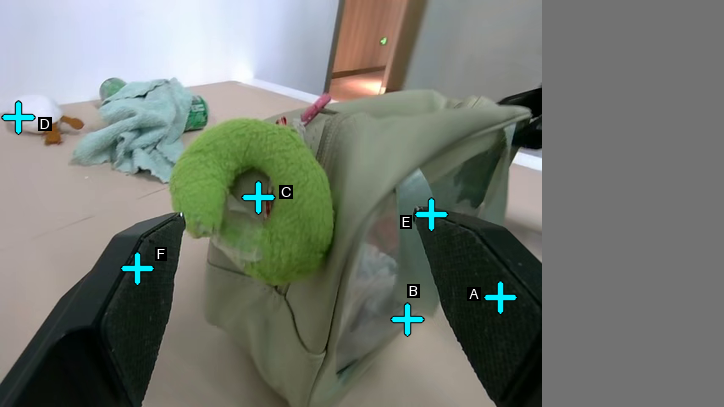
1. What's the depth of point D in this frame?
46.5 centimeters
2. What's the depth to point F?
7.1 centimeters
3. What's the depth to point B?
24.7 centimeters
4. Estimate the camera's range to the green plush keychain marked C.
14.0 centimeters
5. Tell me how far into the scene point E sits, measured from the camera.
9.6 centimeters
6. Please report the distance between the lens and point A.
6.5 centimeters
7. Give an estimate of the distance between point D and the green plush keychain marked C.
49.5 centimeters
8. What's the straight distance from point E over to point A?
3.5 centimeters
